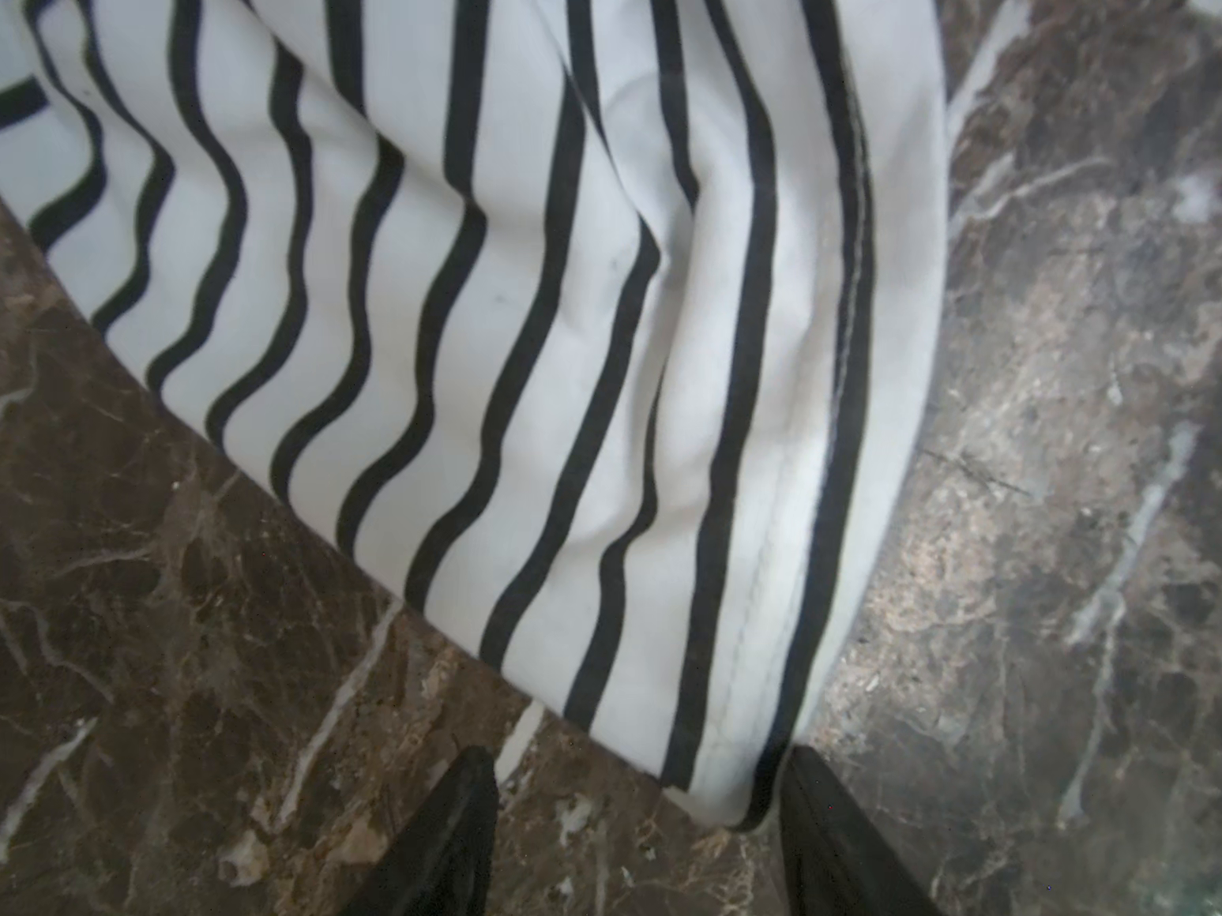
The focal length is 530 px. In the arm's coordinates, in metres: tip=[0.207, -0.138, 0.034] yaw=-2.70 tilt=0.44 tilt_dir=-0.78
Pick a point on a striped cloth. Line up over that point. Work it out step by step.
Striped cloth: pixel (520, 264)
Where the gripper would land: (654, 701)
Error right in the image ≈ -0.025 m
Error up in the image ≈ 0.090 m
Image right, in the arm's axes = (cos(yaw), sin(yaw)) = (cos(-2.70), sin(-2.70)) = (-0.904, -0.427)
Image up, in the arm's axes = (-sin(yaw), cos(yaw)) = (0.427, -0.904)
Move = error right × image right + error up × image up = -0.025 × (-0.904, -0.427) + 0.090 × (0.427, -0.904) = (0.061, -0.071) m
New position = tip + move = (0.207, -0.138) + (0.061, -0.071) = (0.268, -0.209) m
Distance to move = √(0.061² + (-0.071)²) = 0.094 m
Already lined up (within 0.02 m)? 0.094 ≥ 0.02, so no
